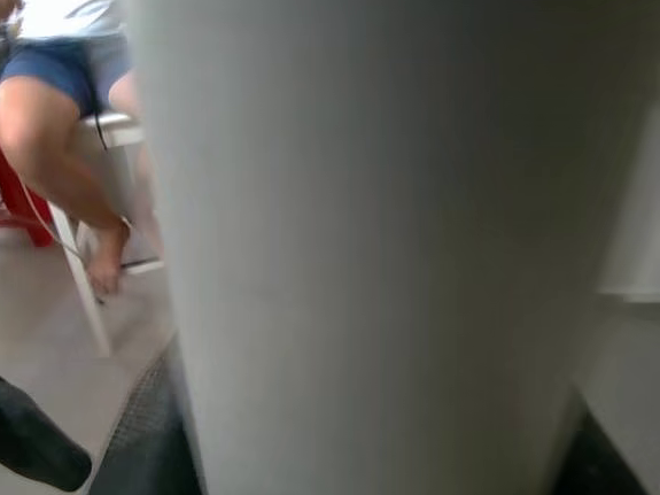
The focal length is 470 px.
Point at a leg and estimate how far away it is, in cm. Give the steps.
Position in the image: (36, 116)
Edges: (18, 76), (106, 292)
Apparent size = √((106 - 18)² + (292 - 76)²) = 233 px
Physical size ≈ 45.2 cm
Distance from the camera = focal length · physical size / apparent size = 470 · 45.2 / 233 = 91.2 cm
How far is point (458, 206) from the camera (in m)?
0.046
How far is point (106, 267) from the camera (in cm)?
100.2
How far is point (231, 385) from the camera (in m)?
0.061
